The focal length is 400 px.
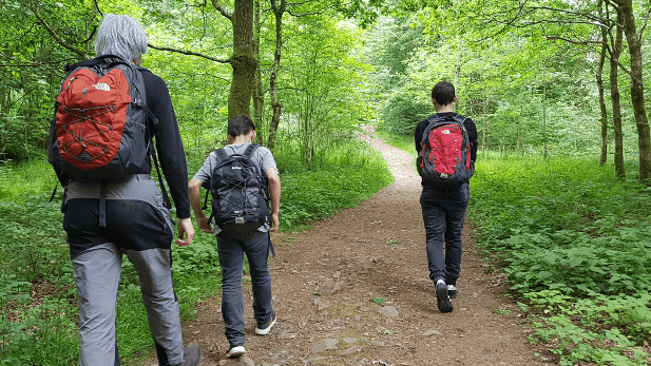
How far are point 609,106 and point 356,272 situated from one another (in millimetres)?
21814

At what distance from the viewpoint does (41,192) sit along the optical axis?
8227 millimetres

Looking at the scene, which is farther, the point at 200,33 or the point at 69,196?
the point at 200,33

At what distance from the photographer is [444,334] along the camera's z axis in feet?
11.6

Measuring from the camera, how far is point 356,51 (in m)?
13.9

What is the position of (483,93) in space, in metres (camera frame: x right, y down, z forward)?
(7.67, -4.36, 19.95)

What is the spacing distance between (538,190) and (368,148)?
12.0 meters

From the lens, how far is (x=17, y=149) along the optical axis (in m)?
11.6

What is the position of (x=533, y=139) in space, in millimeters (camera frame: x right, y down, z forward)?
(8351, -1745, 16638)

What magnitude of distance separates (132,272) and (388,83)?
27396 millimetres

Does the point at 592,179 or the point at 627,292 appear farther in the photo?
the point at 592,179

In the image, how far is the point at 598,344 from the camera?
298cm

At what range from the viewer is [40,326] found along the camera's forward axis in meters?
2.97

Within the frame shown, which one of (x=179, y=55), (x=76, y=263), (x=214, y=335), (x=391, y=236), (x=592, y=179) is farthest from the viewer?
(x=179, y=55)

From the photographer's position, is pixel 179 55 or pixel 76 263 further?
pixel 179 55

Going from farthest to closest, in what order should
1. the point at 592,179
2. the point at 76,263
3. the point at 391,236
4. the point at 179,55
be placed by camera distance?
the point at 179,55 > the point at 592,179 > the point at 391,236 > the point at 76,263

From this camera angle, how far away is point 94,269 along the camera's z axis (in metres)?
2.01

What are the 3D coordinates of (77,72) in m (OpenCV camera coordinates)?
(-1.24, -0.55, 1.94)

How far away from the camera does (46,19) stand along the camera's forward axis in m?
5.79

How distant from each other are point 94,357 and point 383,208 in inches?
328

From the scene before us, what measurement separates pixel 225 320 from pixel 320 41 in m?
9.86

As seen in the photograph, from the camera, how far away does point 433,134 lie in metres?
3.96

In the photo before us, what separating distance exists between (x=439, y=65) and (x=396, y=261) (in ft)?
53.3
